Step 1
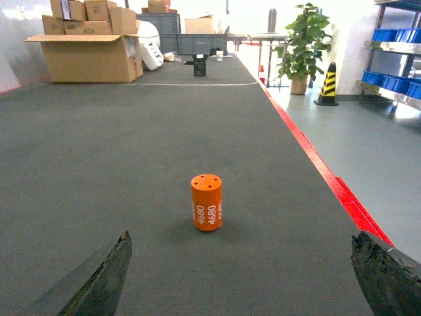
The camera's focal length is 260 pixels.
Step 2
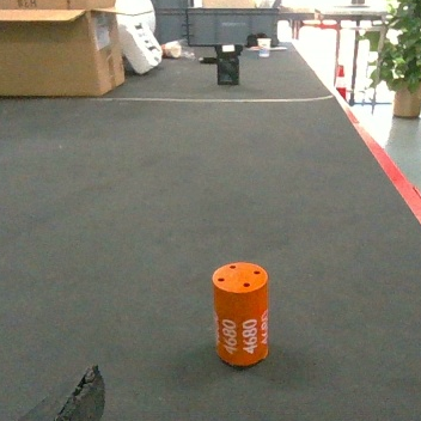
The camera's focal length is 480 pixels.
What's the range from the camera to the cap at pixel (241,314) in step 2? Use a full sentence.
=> Measured from the camera, the cap at pixel (241,314) in step 2 is 0.376 m away.
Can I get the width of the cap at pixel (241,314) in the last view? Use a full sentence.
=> The width of the cap at pixel (241,314) in the last view is 0.044 m.
